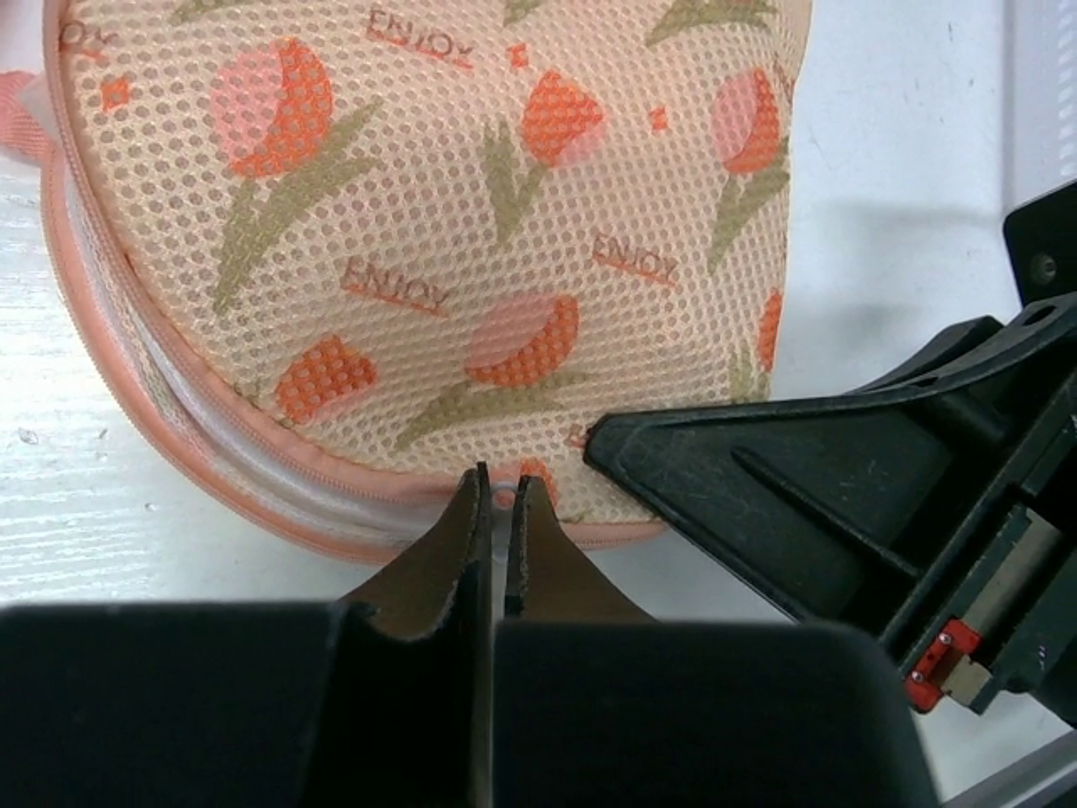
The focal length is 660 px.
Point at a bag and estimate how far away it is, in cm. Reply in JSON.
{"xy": [376, 244], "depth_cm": 13.5}
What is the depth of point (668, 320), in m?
0.161
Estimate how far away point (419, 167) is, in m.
0.135
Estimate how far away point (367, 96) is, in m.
0.131
